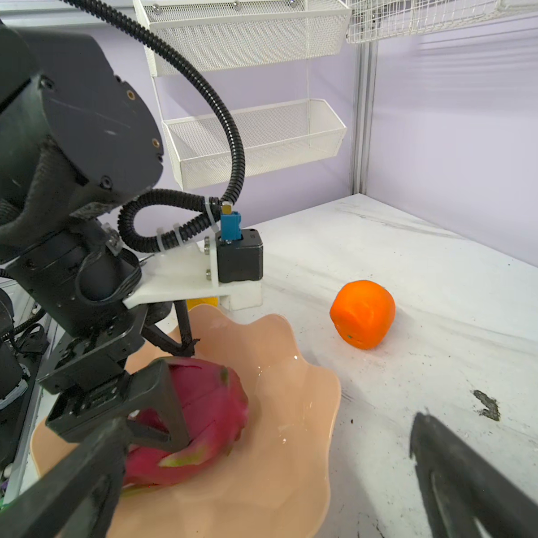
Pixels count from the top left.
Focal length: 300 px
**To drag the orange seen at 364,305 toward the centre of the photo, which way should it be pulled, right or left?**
left

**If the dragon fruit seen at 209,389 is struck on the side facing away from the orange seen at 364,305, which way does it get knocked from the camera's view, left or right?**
right

